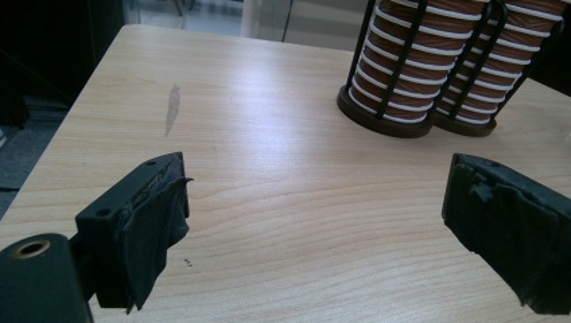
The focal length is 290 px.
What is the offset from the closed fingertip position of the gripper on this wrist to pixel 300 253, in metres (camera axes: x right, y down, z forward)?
(-0.001, 0.043, 0.048)

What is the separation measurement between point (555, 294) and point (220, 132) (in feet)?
0.711

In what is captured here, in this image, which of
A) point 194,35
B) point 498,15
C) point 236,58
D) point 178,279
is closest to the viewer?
point 178,279

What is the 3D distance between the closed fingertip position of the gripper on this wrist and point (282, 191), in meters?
0.086

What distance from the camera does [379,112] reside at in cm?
28.7

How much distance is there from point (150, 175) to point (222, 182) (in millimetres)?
119

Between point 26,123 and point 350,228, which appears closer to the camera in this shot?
point 350,228

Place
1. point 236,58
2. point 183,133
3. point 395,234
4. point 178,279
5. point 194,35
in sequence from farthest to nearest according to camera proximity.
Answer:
point 194,35 → point 236,58 → point 183,133 → point 395,234 → point 178,279

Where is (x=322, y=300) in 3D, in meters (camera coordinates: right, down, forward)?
(0.018, 0.067, 0.141)

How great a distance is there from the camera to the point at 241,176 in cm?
20.2

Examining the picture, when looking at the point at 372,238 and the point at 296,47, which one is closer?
the point at 372,238

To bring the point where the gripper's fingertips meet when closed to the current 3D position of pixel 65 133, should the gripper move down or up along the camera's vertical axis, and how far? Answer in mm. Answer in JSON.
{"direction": "up", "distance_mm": 27}

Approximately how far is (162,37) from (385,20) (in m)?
0.296

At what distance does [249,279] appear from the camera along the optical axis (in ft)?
0.469

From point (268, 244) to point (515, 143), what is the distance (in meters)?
0.338

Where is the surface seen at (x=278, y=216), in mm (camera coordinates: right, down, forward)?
(-5, 33, 180)

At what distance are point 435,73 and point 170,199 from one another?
0.867 feet

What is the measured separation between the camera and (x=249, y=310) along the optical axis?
0.131 m

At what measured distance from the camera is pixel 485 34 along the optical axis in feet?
0.928

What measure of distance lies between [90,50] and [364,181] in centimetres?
135.1

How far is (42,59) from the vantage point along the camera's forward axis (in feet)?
3.732

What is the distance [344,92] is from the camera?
326mm

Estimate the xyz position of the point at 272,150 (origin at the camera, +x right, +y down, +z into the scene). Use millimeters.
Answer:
(-10, -9, 235)

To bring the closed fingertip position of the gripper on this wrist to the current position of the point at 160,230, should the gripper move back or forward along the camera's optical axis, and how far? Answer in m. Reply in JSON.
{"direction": "back", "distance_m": 0.040}

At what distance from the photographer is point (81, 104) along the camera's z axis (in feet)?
0.769

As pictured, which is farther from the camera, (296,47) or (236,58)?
(296,47)

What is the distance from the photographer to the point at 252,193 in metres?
0.192
